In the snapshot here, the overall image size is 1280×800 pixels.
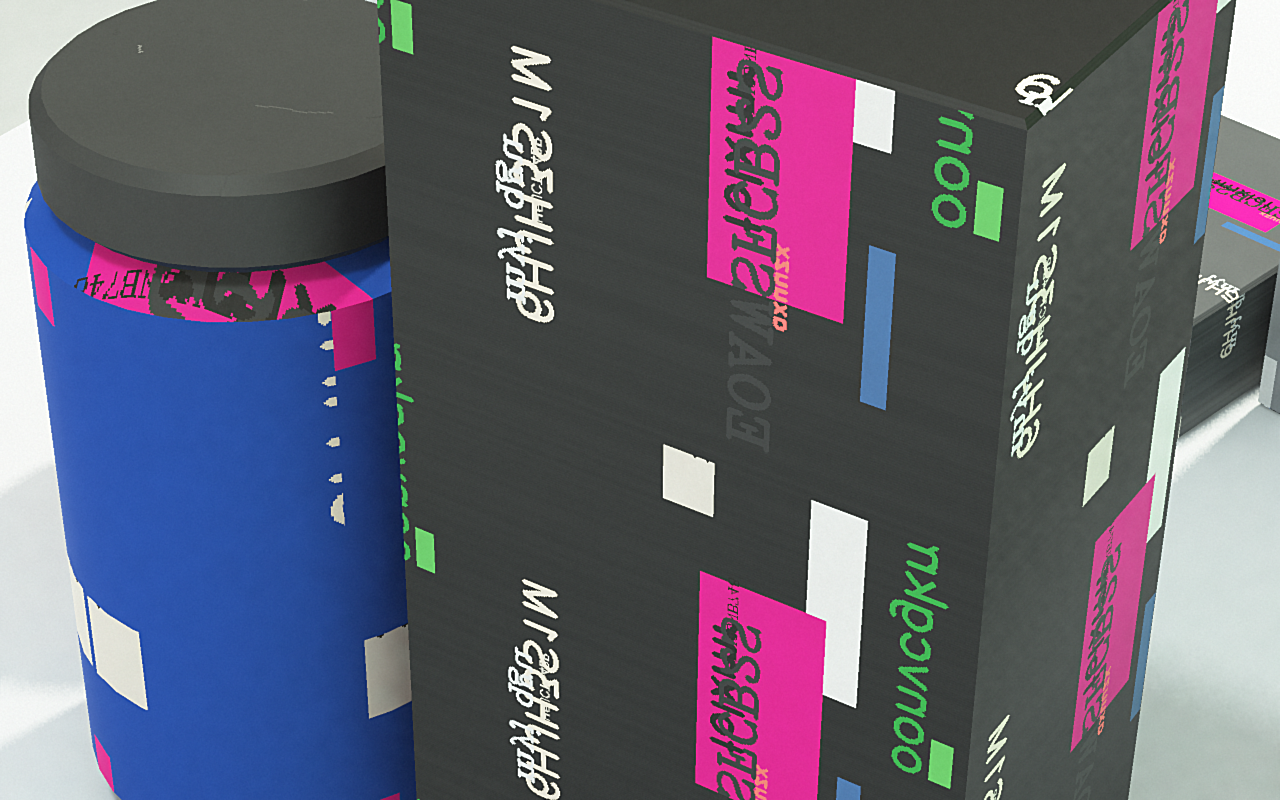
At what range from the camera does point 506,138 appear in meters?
0.35

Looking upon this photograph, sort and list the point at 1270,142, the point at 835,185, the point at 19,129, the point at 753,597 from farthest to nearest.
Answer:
the point at 19,129 > the point at 1270,142 > the point at 753,597 > the point at 835,185

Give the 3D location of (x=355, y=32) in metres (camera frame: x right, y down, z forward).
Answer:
(-0.041, -0.053, 0.415)

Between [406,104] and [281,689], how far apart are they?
0.11 m

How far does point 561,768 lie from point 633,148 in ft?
0.34

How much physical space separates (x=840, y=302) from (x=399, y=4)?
0.215 ft

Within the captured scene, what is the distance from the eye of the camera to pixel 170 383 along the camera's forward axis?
0.40m

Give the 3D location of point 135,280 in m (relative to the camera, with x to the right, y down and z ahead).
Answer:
(-0.068, -0.016, 0.391)

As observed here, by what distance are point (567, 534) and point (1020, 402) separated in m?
0.07

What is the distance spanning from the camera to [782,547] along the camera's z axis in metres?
0.35

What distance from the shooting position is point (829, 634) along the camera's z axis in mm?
358

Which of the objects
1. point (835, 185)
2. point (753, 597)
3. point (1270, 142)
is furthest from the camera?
point (1270, 142)

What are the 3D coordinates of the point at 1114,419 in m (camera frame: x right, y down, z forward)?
(0.060, 0.002, 0.362)

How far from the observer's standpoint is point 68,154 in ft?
1.27

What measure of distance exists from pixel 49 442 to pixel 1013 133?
283 millimetres

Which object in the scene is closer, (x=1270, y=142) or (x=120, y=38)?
(x=120, y=38)

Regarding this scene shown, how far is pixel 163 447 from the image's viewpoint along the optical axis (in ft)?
1.32

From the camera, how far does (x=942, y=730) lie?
35.5 cm

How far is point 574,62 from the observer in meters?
0.34

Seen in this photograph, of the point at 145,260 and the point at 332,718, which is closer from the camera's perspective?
the point at 145,260

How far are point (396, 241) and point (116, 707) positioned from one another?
4.31 inches

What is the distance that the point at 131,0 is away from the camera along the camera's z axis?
2273 mm
